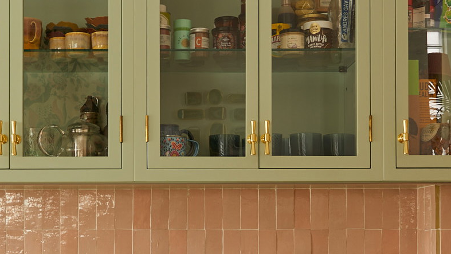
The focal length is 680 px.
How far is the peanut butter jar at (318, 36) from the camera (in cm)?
179.1
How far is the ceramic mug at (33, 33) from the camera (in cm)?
178.7
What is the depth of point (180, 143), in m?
1.766
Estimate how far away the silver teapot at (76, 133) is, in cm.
177.3
